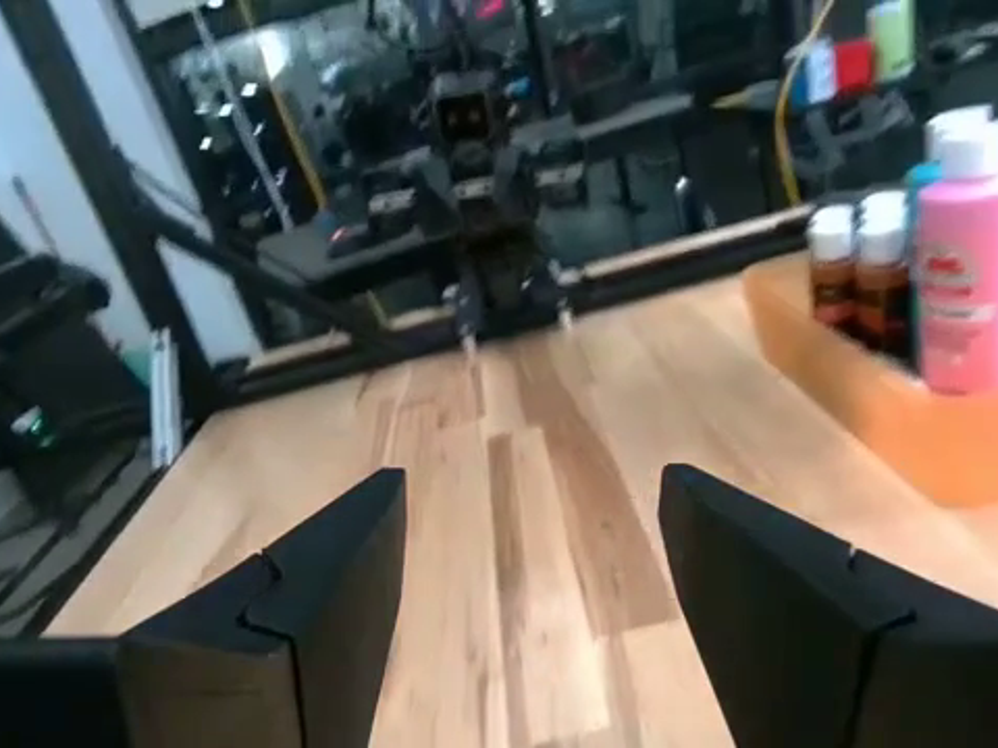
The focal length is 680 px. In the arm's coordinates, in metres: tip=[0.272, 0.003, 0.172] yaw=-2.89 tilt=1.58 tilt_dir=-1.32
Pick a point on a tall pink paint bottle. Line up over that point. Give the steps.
Tall pink paint bottle: at (978, 206)
Spot straight below the gripper: below the image
Offset right in the image ≈ 0.233 m
Offset up in the image ≈ 0.248 m
Image right, in the arm's axes = (cos(yaw), sin(yaw)) = (cos(-2.89), sin(-2.89)) = (-0.969, -0.249)
Image up, in the arm's axes = (-sin(yaw), cos(yaw)) = (0.249, -0.969)
Move = offset right × image right + offset up × image up = 0.233 × (-0.969, -0.249) + 0.248 × (0.249, -0.969) = (-0.164, -0.298) m
Target = tip + move = (0.272, 0.003) + (-0.164, -0.298) = (0.108, -0.295) m
Distance to move = √((-0.164)² + (-0.298)²) = 0.340 m
Already lined up (within 0.02 m)? 0.340 ≥ 0.02, so no
